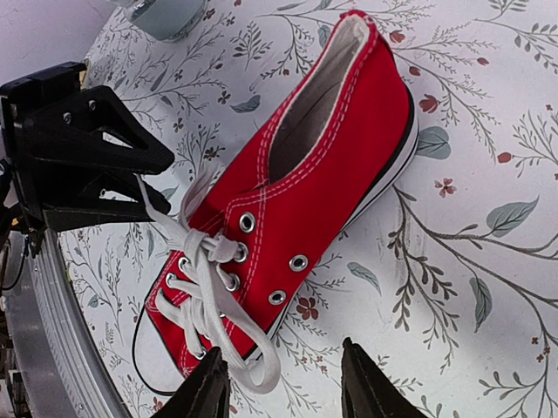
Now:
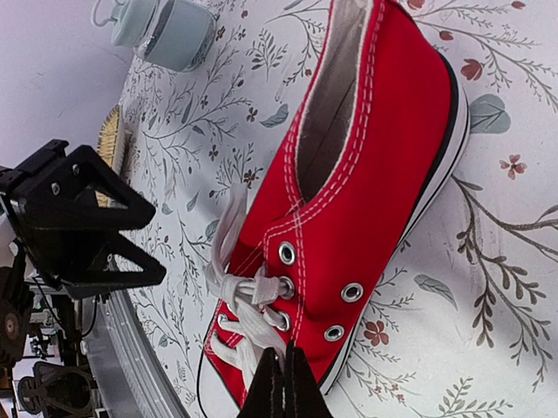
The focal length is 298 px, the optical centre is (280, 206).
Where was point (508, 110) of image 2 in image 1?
[451, 142]
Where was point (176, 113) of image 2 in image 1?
[147, 80]
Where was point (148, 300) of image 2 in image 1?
[83, 259]
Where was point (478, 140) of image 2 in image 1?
[420, 161]
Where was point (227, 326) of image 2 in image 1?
[175, 284]
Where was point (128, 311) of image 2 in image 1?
[59, 269]
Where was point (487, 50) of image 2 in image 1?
[446, 91]
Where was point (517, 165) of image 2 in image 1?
[448, 187]
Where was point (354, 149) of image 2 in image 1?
[324, 146]
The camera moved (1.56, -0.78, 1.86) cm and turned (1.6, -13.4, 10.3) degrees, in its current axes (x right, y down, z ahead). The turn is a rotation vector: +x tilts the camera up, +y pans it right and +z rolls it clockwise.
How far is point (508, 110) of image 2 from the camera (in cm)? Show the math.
Match in image 1: (451, 142)
Lens distortion: too large to triangulate
Depth by eye: about 9.8 cm
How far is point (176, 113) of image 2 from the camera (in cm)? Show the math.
Match in image 1: (147, 80)
Lens distortion: too large to triangulate
Depth by eye: about 31.8 cm
